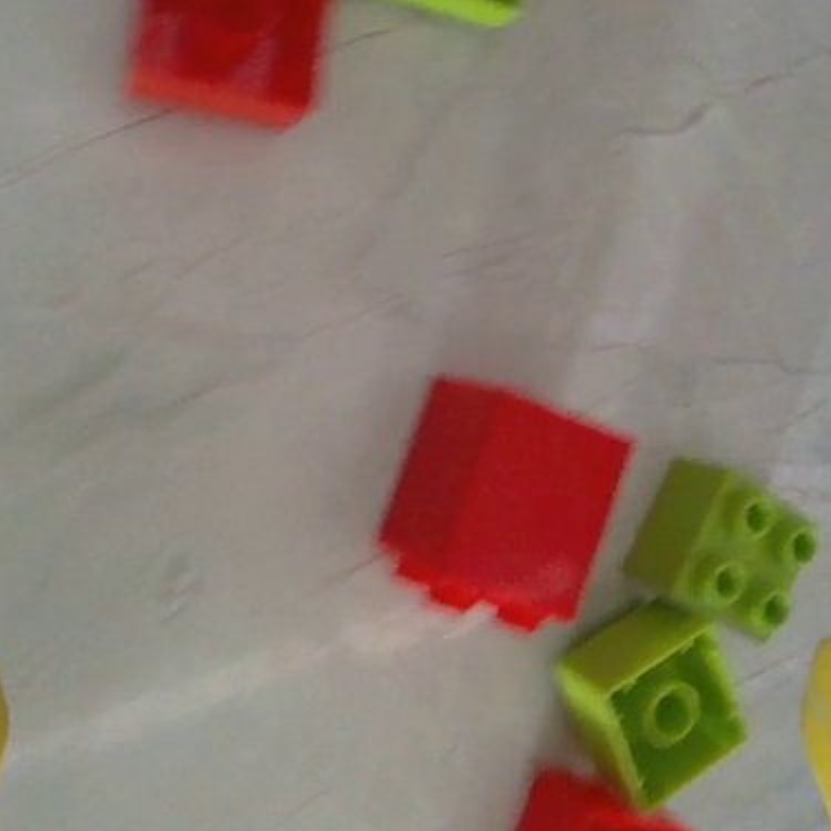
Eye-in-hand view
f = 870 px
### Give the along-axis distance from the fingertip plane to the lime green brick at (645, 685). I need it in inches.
2.8

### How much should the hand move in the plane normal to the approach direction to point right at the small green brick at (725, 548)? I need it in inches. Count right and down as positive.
[2.9, 2.0]

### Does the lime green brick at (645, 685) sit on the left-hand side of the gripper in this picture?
nope

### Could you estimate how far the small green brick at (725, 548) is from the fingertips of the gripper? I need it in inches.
5.0

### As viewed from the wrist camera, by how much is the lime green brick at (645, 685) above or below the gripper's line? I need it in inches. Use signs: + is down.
2.9

